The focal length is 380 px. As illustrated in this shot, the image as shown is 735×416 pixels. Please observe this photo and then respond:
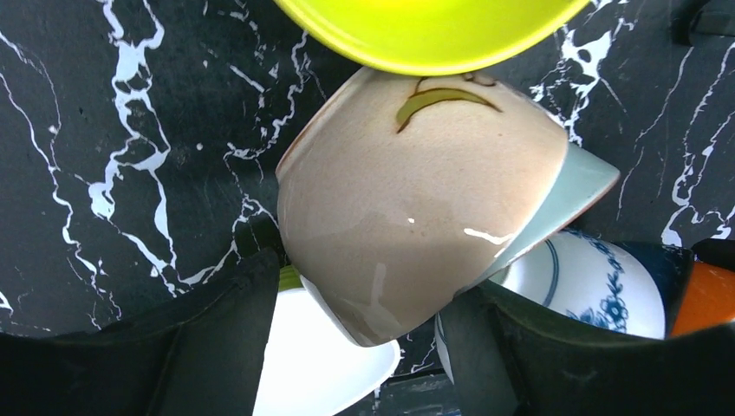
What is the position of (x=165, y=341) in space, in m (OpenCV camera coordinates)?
(-0.034, 0.022, 0.064)

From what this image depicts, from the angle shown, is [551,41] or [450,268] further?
[551,41]

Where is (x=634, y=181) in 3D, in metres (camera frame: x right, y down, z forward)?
(0.180, -0.020, 0.243)

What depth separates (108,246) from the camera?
20.0 centimetres

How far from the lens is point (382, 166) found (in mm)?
111

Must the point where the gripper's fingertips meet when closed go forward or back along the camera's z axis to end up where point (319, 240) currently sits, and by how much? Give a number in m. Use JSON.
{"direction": "back", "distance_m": 0.031}

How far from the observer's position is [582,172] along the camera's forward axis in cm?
11.0

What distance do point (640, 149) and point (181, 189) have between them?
27.0cm

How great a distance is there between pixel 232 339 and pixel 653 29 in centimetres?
24.4

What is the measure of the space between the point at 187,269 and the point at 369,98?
0.514 ft

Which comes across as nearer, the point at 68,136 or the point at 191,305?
the point at 191,305

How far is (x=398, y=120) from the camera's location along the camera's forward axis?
0.375 ft

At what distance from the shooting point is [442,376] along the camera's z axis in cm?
32.0

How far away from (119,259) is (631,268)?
0.254 m

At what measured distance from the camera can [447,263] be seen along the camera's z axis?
0.350ft

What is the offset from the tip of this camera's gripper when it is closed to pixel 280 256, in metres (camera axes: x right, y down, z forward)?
(-0.045, 0.009, 0.073)

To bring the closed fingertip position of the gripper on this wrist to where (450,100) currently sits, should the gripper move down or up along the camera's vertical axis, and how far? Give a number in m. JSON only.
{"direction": "up", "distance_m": 0.051}

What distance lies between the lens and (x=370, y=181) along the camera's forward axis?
11.2cm

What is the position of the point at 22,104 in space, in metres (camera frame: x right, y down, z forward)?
(-0.145, -0.046, 0.158)

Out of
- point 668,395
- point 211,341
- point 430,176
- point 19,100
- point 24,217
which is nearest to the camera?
point 668,395

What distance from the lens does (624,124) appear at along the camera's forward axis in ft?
0.717

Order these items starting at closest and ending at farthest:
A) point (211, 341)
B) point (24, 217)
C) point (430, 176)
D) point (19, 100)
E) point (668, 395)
point (668, 395) < point (211, 341) < point (430, 176) < point (19, 100) < point (24, 217)

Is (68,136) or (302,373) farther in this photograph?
(302,373)

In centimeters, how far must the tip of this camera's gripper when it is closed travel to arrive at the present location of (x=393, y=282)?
4.0

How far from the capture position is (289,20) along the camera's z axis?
161 millimetres

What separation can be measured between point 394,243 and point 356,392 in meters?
0.157
